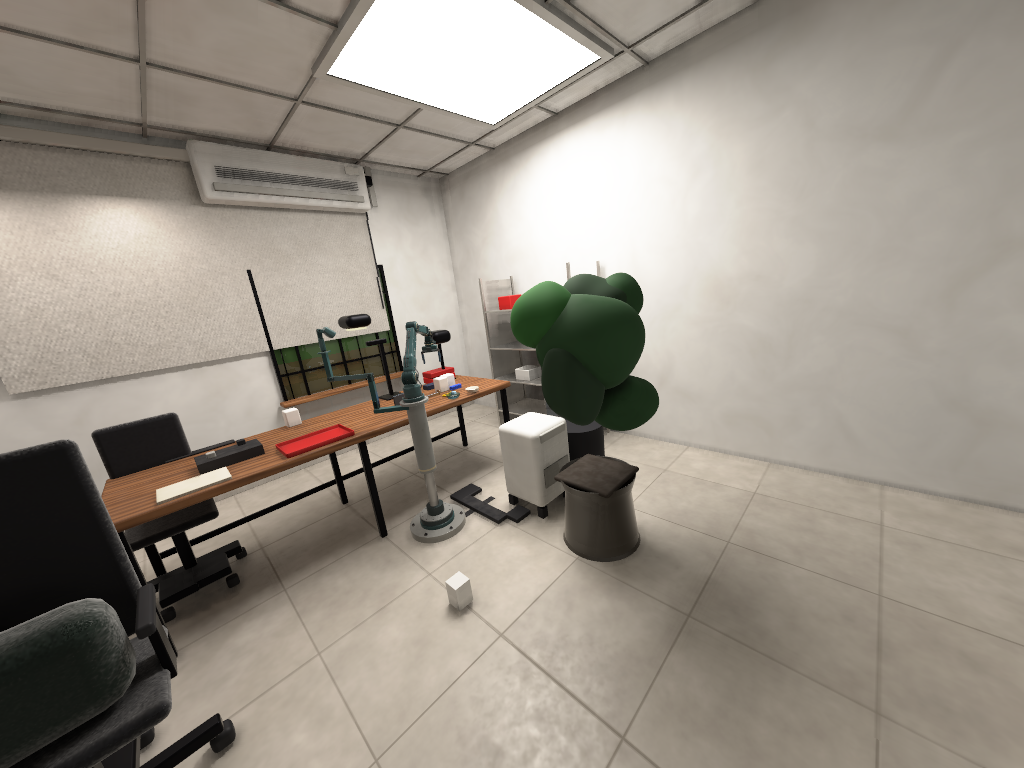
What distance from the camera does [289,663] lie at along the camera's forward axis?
5.350 feet

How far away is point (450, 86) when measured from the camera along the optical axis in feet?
8.430

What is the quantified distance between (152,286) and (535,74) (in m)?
3.320

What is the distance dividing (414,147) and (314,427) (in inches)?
113.54

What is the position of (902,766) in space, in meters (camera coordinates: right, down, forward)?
(1.158, 1.134, 1.067)

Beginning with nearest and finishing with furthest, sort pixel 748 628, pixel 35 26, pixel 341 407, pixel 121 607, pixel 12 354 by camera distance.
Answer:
pixel 121 607 → pixel 748 628 → pixel 35 26 → pixel 12 354 → pixel 341 407

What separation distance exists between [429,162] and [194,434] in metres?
3.539

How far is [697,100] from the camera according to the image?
98.09 inches

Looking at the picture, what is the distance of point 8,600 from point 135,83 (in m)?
2.827

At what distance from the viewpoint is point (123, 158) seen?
104.53 inches

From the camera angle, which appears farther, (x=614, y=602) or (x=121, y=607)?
(x=614, y=602)

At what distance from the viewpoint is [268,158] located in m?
3.136

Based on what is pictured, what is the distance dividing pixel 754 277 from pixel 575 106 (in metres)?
2.087

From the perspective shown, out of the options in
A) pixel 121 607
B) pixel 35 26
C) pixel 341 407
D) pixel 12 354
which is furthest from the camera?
pixel 341 407

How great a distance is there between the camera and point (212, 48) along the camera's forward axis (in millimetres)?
1995

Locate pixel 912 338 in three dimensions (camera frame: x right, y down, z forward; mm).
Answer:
(2310, -262, 2075)

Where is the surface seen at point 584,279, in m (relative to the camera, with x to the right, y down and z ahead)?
(0.391, -0.563, 1.939)

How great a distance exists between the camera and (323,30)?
196.8 centimetres

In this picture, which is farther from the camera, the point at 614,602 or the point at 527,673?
the point at 614,602

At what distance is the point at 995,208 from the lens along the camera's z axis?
1.771 m

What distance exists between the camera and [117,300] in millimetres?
2696

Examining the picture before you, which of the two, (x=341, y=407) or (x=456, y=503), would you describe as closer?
(x=456, y=503)

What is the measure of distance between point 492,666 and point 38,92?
4.083m
